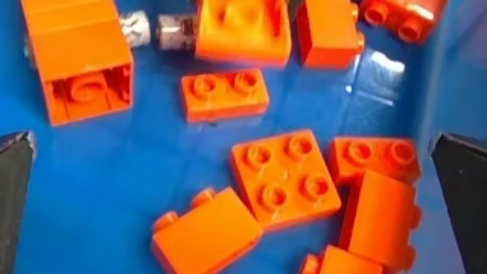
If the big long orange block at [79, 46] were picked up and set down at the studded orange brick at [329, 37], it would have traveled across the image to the right.
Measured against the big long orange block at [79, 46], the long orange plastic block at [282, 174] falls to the right in the image.
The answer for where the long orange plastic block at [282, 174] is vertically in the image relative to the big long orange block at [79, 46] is down.
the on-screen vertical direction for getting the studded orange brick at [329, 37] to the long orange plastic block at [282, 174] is down
